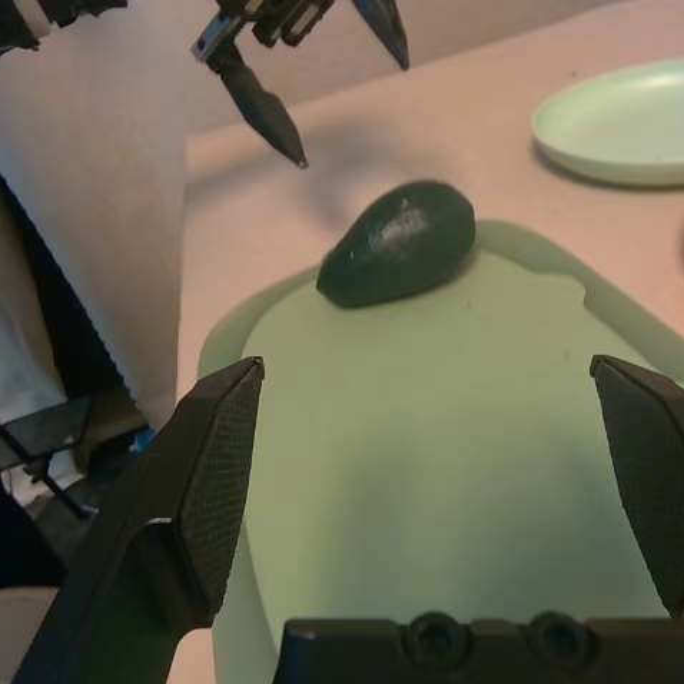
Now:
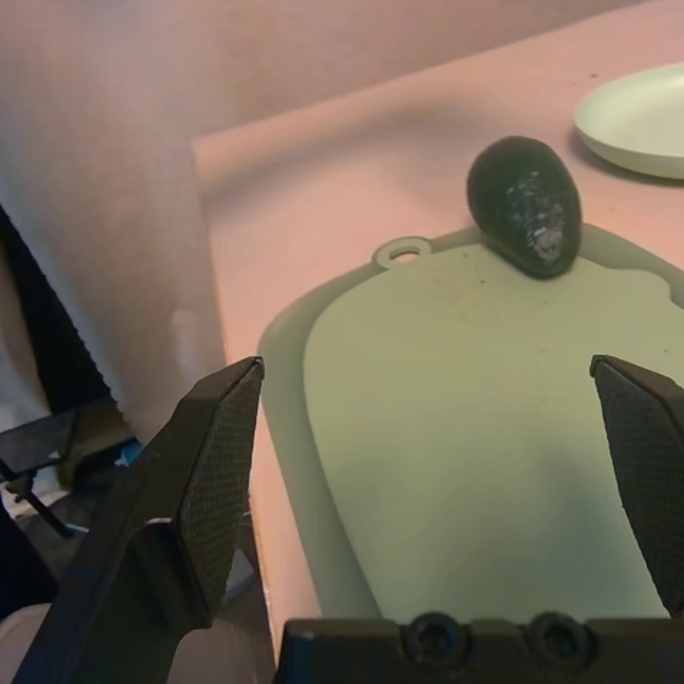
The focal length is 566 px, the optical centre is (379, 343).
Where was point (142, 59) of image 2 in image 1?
[148, 58]
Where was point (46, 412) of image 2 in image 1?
[63, 399]
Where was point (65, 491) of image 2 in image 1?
[81, 474]
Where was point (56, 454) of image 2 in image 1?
[71, 439]
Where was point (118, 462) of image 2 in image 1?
[131, 448]
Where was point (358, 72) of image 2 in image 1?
[361, 67]
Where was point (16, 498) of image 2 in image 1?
[33, 480]
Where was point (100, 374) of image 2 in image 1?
[114, 363]
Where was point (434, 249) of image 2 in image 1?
hidden
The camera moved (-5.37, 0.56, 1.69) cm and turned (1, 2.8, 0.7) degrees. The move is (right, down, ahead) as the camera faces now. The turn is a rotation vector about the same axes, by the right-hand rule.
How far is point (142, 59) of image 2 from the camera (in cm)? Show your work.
Match in image 1: (148, 58)
Lens distortion: small
Corrected for the turn = (148, 58) rotated by (-1, -2.8, -0.7) degrees = (114, 67)
Shift in x = 114 - 142 = -28 px
Pixels from centre = 114 - 379 = -265 px
Depth = (focal length × move right - pixels from centre × move ahead) / shift = (566 × (-5.37) - (-265) × 1.69) / (-28) = (-3039.42 - (-447.85)) / (-28) = -2591.57 / (-28) = 92.6 cm
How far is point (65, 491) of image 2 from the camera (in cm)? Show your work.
Match in image 1: (81, 474)
Lens distortion: small
Corrected for the turn = (81, 474) rotated by (-1, -2.8, -0.7) degrees = (45, 492)
Shift in x = 45 - 65 = -20 px
Pixels from centre = 45 - 379 = -334 px
Depth = (focal length × move right - pixels from centre × move ahead) / shift = (566 × (-5.37) - (-334) × 1.69) / (-20) = (-3039.42 - (-564.46)) / (-20) = -2474.96 / (-20) = 123.7 cm
